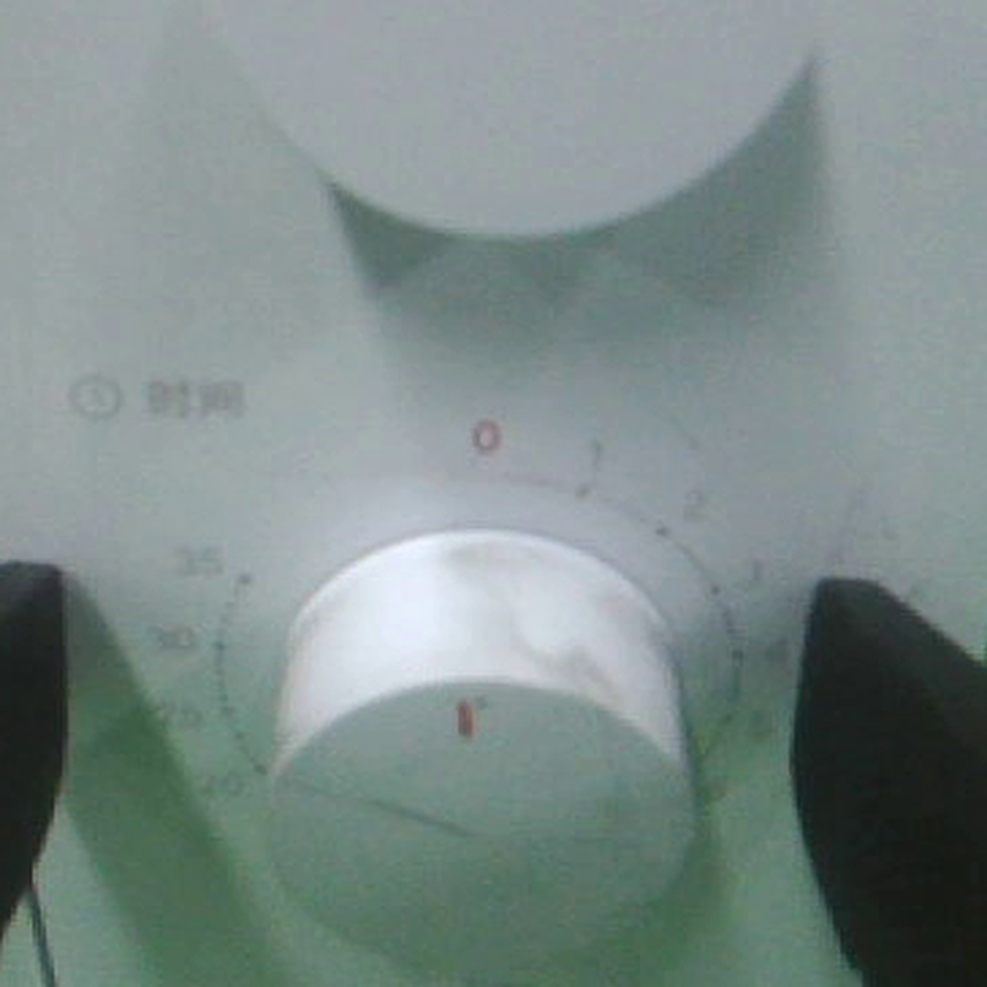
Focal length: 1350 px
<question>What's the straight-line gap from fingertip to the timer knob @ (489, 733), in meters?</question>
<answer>0.013</answer>
